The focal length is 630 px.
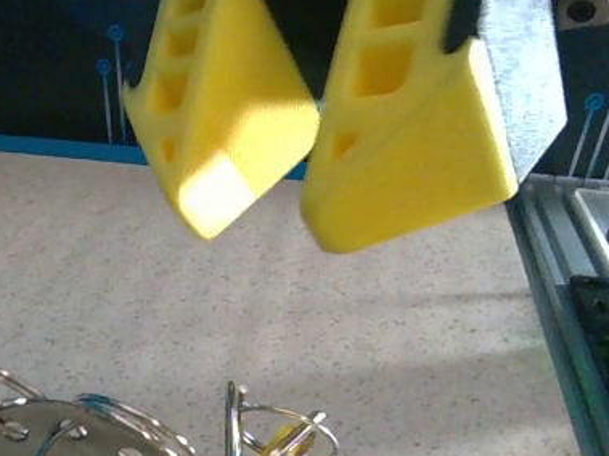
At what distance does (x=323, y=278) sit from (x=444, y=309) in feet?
0.33

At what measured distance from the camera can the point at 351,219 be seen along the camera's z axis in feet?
0.36

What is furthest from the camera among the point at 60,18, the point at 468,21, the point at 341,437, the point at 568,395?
the point at 60,18

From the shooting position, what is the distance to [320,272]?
0.54 meters

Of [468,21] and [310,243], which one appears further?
[310,243]

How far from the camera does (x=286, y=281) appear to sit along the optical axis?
20.66 inches

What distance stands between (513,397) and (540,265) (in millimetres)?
183

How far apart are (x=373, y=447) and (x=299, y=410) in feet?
0.17

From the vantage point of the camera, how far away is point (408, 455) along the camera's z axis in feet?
1.23

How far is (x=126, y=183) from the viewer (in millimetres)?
665

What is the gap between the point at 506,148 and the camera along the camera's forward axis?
113 millimetres

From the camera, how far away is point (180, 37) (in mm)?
143

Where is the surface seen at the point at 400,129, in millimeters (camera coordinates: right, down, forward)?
(15, -15, 103)

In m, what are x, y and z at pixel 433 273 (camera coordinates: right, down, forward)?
(0.108, 0.040, 0.550)

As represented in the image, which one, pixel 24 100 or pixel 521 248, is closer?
pixel 521 248

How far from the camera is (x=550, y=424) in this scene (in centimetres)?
40.7
